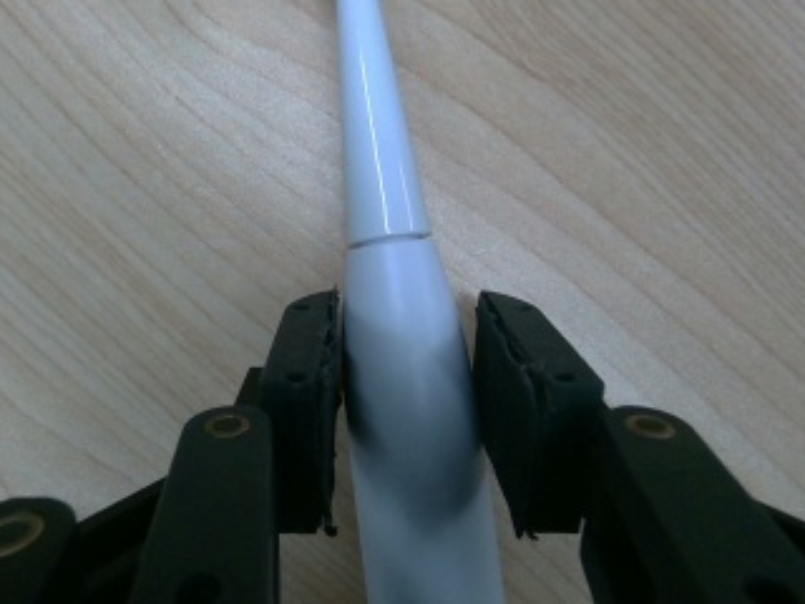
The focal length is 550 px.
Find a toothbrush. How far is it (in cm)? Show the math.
Location: (423, 499)
Opposite edges: (345, 310), (450, 297)
Span in the image = sqrt((450 - 345)^2 + (310 - 297)^2) = 106 px
True span: about 1.7 cm
Depth = focal length * true span / span in the image = 550 * 1.7 / 106 = 8.8 cm
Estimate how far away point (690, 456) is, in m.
0.062
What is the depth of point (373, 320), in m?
0.083
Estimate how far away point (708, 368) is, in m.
0.113
